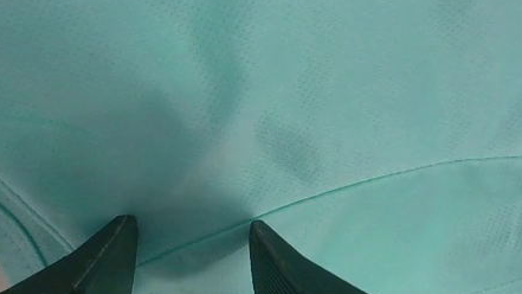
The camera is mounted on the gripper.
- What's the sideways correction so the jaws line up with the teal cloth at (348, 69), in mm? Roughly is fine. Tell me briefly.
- From here, 48 mm right.
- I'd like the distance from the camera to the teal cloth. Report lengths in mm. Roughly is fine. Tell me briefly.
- Approximately 139 mm.
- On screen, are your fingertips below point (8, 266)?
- No.
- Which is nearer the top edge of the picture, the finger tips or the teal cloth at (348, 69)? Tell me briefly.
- The teal cloth at (348, 69) is nearer the top of the picture than the finger tips.
